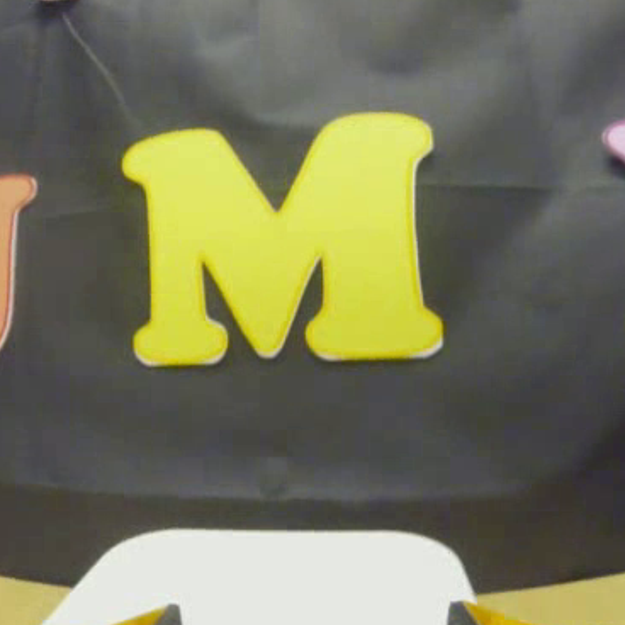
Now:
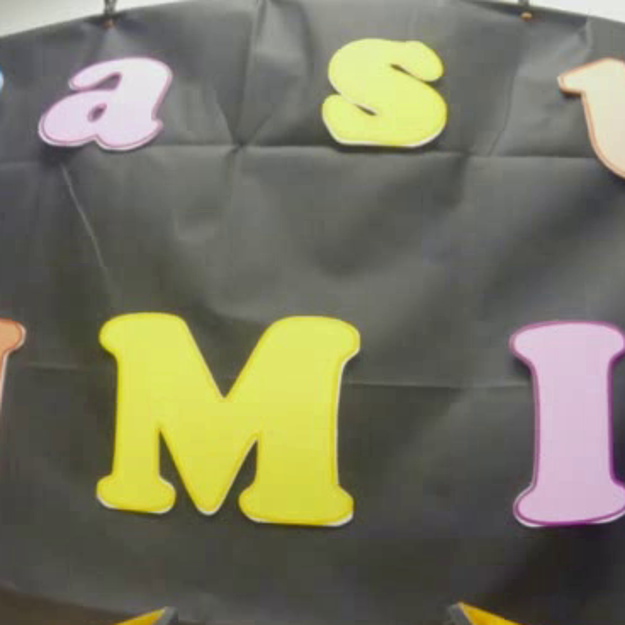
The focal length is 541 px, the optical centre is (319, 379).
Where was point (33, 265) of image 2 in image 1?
[39, 118]
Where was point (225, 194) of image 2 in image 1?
[252, 10]
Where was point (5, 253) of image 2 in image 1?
[7, 114]
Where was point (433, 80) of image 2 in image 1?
out of view
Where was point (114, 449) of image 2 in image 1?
[151, 291]
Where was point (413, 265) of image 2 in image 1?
[481, 64]
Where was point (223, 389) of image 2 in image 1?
[274, 203]
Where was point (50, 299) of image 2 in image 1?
[61, 146]
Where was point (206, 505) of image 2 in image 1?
[266, 346]
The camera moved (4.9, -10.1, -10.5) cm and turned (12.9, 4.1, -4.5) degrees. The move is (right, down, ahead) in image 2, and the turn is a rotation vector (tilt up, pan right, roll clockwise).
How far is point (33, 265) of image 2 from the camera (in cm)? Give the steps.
Match in image 1: (39, 118)
Lens distortion: too large to triangulate
Depth by eye ≈ 73.0 cm
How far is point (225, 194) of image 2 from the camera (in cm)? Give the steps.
Match in image 1: (252, 10)
Lens distortion: too large to triangulate
Depth by eye ≈ 72.9 cm
